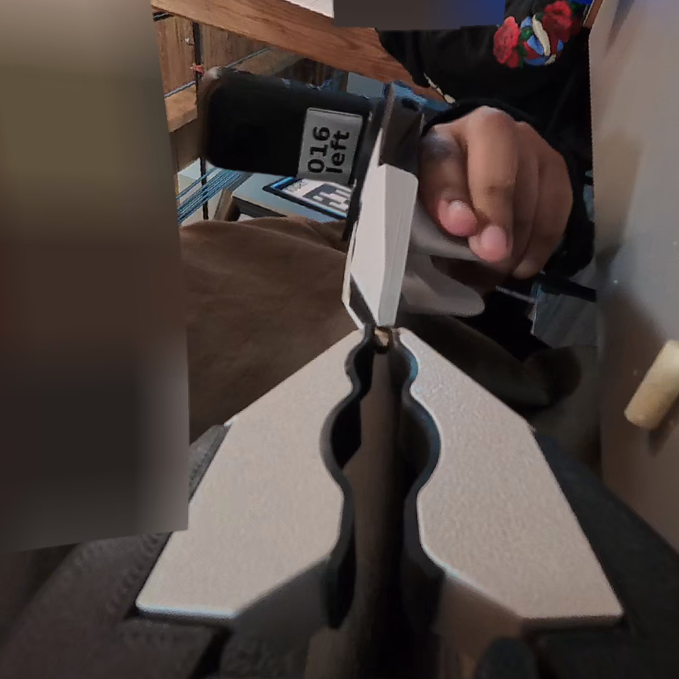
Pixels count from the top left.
Is the short pale peg at (661,382) more in the foreground than point (288,75)? yes
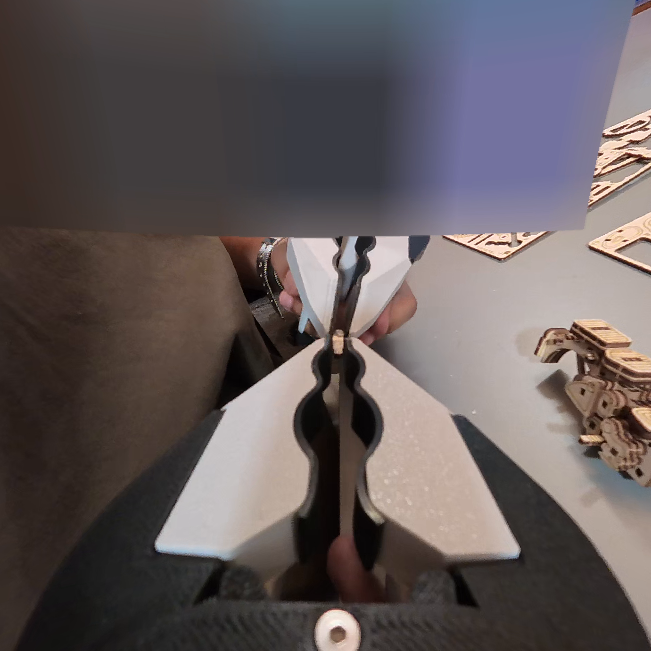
Is point (407,308) more in the foreground than point (234,496)? no
